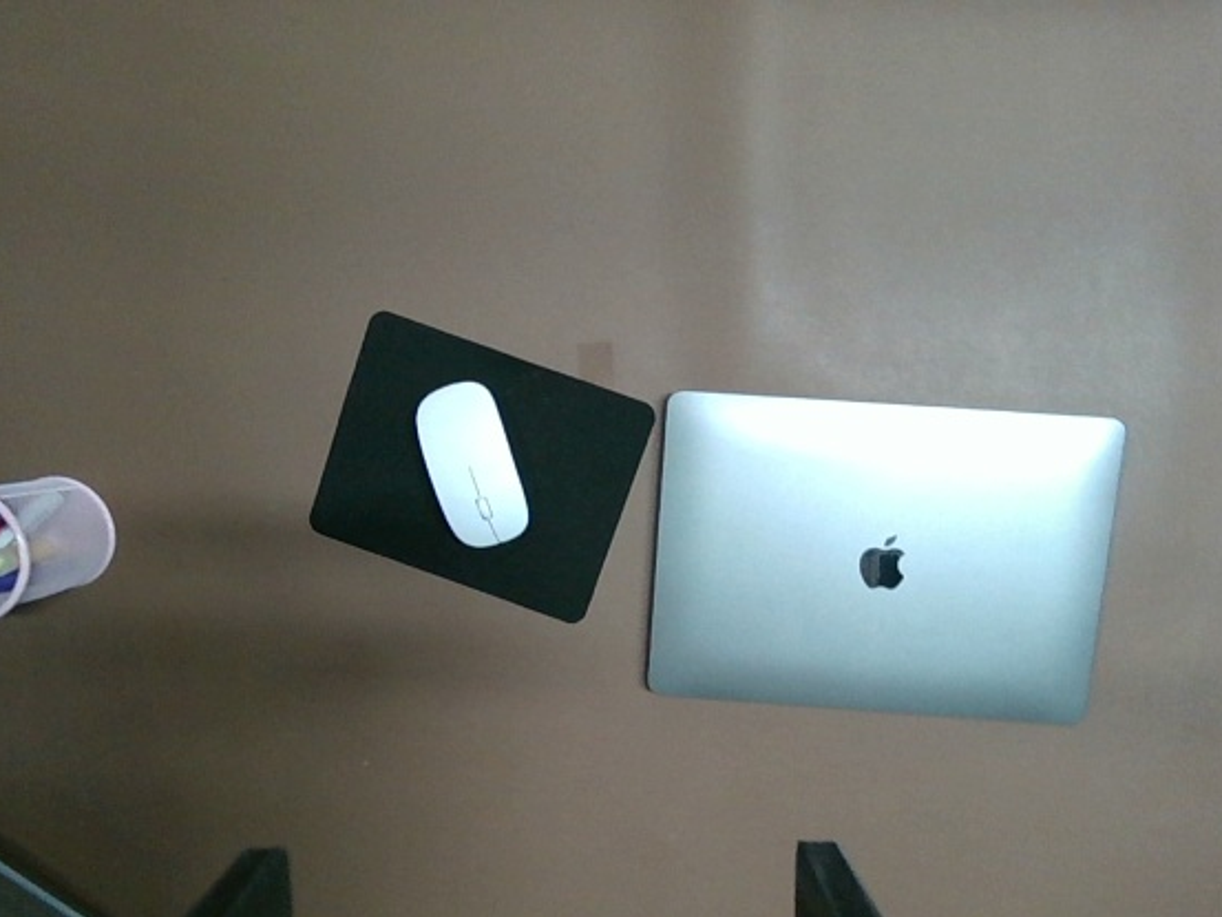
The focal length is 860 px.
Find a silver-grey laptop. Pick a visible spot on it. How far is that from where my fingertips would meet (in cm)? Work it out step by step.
Where the fingertips would meet: pixel (547, 863), depth ≈ 16.4 cm
Silver-grey laptop: pixel (876, 557), depth ≈ 58.1 cm
Ahead = object depth − fingertip depth = 58.1 − 16.4 = 41.7 cm
Right of the fingertips ≈ 19.7 cm
Down from the fingertips ≈ -5.0 cm
Total distance = √(ahead² + right² + down²) = √(41.7² + 19.7² + (-5.0)²) = 46.4 cm
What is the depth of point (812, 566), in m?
0.584
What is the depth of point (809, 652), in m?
0.593
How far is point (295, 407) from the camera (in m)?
0.598
